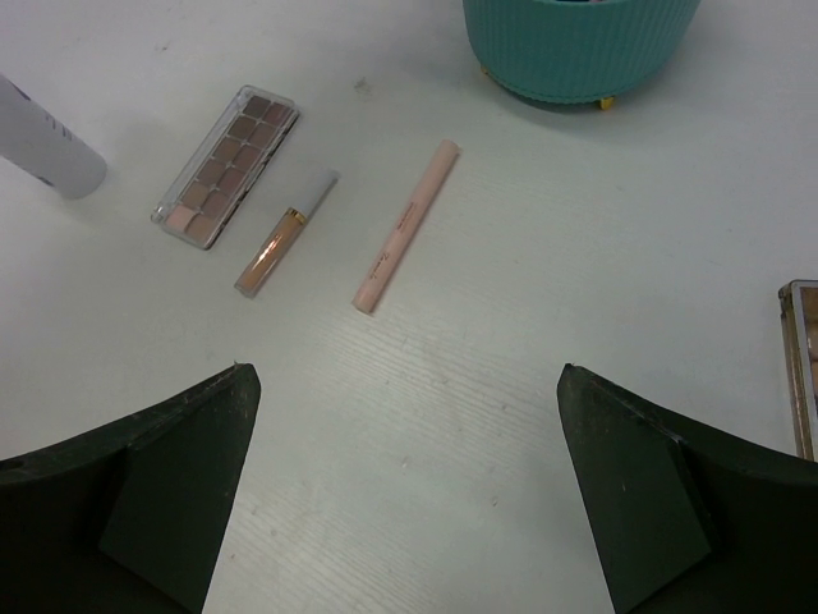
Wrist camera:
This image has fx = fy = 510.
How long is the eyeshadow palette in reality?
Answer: 134 millimetres
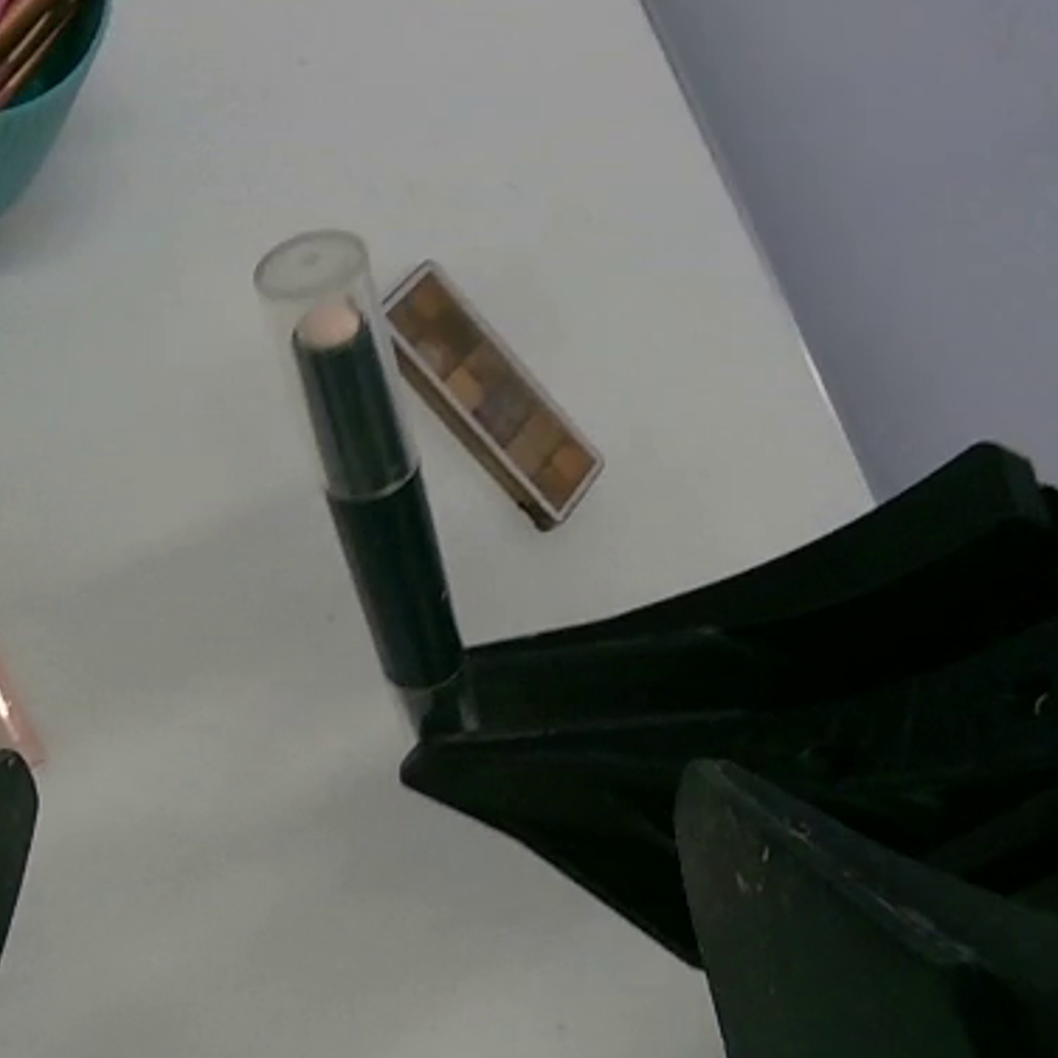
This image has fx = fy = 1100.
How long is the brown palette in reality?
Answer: 130 millimetres
